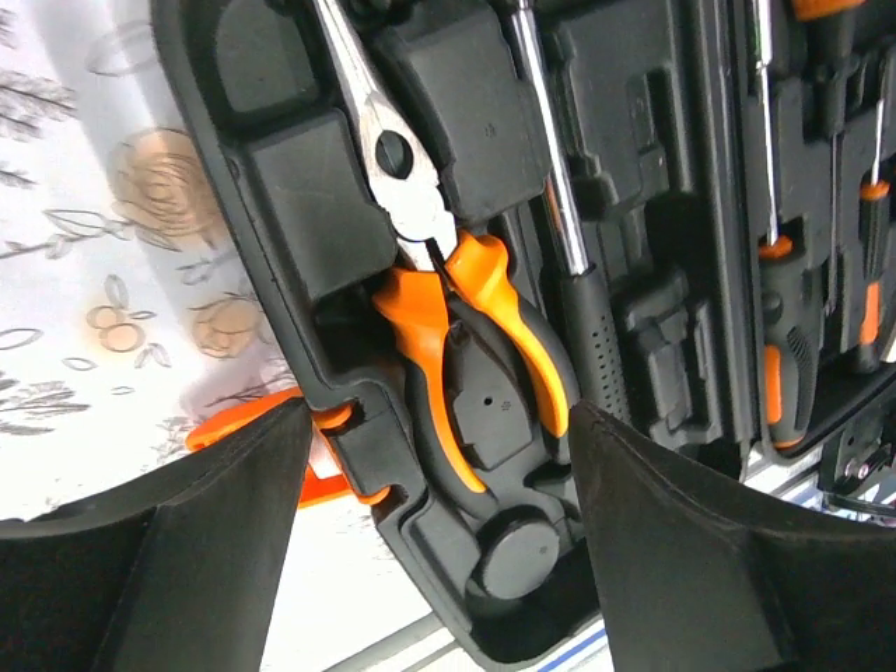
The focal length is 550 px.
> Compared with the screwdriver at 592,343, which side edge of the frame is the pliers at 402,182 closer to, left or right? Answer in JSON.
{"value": "left"}
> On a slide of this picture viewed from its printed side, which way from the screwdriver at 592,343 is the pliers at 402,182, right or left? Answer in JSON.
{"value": "left"}
